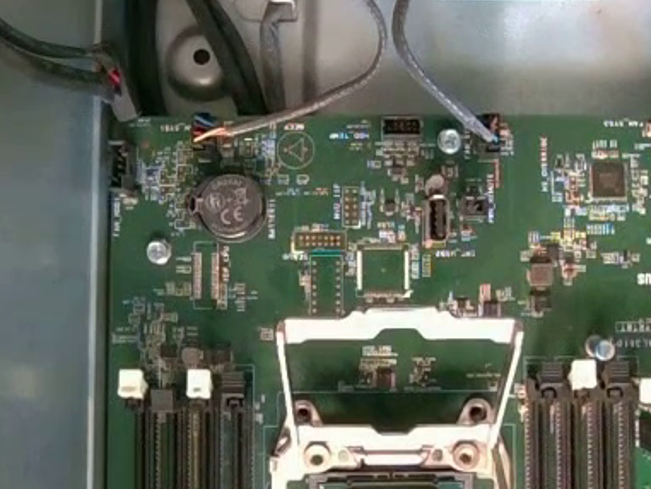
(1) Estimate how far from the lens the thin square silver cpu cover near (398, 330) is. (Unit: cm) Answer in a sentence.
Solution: Seen from the camera, the thin square silver cpu cover near (398, 330) lies at a depth of 21.8 centimeters.
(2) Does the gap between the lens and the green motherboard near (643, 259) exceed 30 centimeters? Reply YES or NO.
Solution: NO
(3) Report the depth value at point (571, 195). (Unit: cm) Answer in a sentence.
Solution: From the viewpoint of this photo, point (571, 195) is 21.6 centimeters away.
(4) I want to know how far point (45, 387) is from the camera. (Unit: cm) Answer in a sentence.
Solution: Point (45, 387) appears at a camera distance of 18.6 centimeters.
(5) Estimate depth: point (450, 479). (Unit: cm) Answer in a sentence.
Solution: Point (450, 479) sits 20.8 centimeters from the camera.
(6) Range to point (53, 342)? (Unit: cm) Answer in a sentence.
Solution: Seen from the camera, point (53, 342) lies at a depth of 19.2 centimeters.
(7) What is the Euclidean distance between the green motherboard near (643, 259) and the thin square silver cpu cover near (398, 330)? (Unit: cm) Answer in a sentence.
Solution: Taking depth into account, the green motherboard near (643, 259) and the thin square silver cpu cover near (398, 330) are 8.3 centimeters apart.
